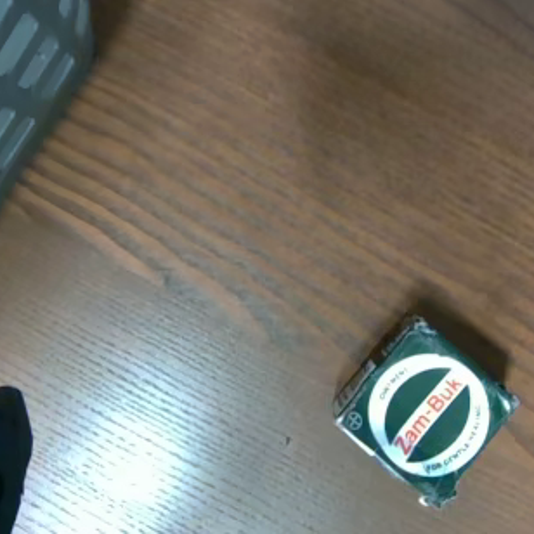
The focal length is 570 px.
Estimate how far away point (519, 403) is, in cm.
26.3
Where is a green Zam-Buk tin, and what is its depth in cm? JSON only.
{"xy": [422, 406], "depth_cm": 26.1}
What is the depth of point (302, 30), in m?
0.290
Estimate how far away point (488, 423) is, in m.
0.260
